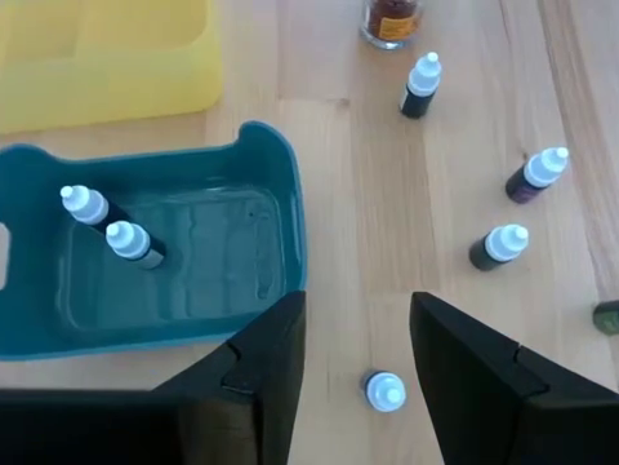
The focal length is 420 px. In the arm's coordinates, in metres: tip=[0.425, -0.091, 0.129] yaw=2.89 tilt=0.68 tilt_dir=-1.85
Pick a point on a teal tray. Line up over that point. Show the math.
Teal tray: at (213, 199)
Where the gripper would land: (332, 348)
Gap right in the image ~ -0.072 m
Gap up in the image ~ 0.088 m
Image right, in the arm's axes = (cos(yaw), sin(yaw)) = (cos(2.89), sin(2.89)) = (-0.969, 0.249)
Image up, in the arm's axes = (-sin(yaw), cos(yaw)) = (-0.249, -0.969)
Move = gap right * image right + gap up * image up = -0.072 * (-0.969, 0.249) + 0.088 * (-0.249, -0.969) = (0.048, -0.103) m
New position = tip + move = (0.425, -0.091) + (0.048, -0.103) = (0.473, -0.194) m
Length of the move = sqrt(0.048**2 + (-0.103)**2) = 0.114 m
Lined up already (within 0.02 m)? 0.114 >= 0.02, so no
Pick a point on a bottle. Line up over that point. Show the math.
Bottle: at (537, 175)
Where the gripper would land: (332, 348)
Gap right in the image ~ 0.113 m
Gap up in the image ~ 0.090 m
Image right, in the arm's axes = (cos(yaw), sin(yaw)) = (cos(2.89), sin(2.89)) = (-0.969, 0.249)
Image up, in the arm's axes = (-sin(yaw), cos(yaw)) = (-0.249, -0.969)
Move = gap right * image right + gap up * image up = 0.113 * (-0.969, 0.249) + 0.090 * (-0.249, -0.969) = (-0.132, -0.059) m
New position = tip + move = (0.425, -0.091) + (-0.132, -0.059) = (0.293, -0.150) m
Length of the move = sqrt((-0.132)**2 + (-0.059)**2) = 0.145 m
Lined up already (within 0.02 m)? 0.145 >= 0.02, so no
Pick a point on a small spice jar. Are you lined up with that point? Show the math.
Small spice jar: at (390, 25)
Where the gripper would land: (332, 348)
Gap right in the image ~ 0.038 m
Gap up in the image ~ 0.202 m
Image right, in the arm's axes = (cos(yaw), sin(yaw)) = (cos(2.89), sin(2.89)) = (-0.969, 0.249)
Image up, in the arm's axes = (-sin(yaw), cos(yaw)) = (-0.249, -0.969)
Move = gap right * image right + gap up * image up = 0.038 * (-0.969, 0.249) + 0.202 * (-0.249, -0.969) = (-0.087, -0.186) m
New position = tip + move = (0.425, -0.091) + (-0.087, -0.186) = (0.338, -0.277) m
Length of the move = sqrt((-0.087)**2 + (-0.186)**2) = 0.205 m
Lined up (within 0.02 m)? 0.205 >= 0.02, so no
